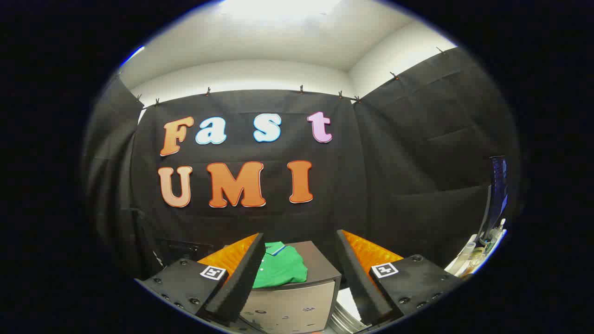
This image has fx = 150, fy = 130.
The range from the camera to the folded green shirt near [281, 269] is 37.5 centimeters.
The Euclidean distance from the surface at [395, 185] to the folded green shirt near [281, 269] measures 103.7 centimeters.
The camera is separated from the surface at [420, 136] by 82.1 centimeters.
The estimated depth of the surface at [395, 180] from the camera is 101.3 centimeters.
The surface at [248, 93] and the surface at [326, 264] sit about 148.5 centimeters from each other.
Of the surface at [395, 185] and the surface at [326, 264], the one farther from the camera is the surface at [395, 185].
